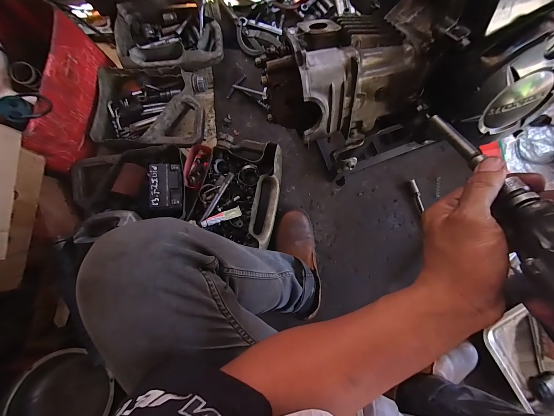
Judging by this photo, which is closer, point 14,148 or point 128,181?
point 14,148

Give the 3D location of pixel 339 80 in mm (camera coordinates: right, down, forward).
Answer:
(67, -138, 261)

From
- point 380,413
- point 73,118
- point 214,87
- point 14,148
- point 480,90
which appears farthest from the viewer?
point 214,87

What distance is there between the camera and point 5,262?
43.5cm

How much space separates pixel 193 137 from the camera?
668 mm

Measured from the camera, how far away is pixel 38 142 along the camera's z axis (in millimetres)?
538

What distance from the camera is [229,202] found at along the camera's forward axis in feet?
2.137

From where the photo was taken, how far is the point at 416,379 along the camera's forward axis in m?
0.529

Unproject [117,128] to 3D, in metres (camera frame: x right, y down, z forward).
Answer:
(-0.455, -0.225, 0.687)

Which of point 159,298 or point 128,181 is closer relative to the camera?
point 159,298

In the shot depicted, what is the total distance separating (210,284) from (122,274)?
3.44 inches

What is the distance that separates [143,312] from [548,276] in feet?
1.032

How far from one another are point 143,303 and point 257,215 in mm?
437

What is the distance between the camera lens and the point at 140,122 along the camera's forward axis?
70.0 centimetres

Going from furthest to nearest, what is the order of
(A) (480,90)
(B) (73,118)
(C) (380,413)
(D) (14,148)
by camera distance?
(B) (73,118) > (D) (14,148) > (C) (380,413) > (A) (480,90)

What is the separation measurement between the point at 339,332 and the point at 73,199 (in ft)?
2.497

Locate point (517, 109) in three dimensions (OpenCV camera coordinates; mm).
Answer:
(251, -103, 253)

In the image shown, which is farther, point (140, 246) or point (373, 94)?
point (373, 94)

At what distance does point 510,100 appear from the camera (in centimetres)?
24.2

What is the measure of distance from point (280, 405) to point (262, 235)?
42.2 cm

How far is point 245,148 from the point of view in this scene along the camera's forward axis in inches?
26.11

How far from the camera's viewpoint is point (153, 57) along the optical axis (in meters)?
0.707

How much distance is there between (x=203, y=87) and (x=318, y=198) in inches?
18.17
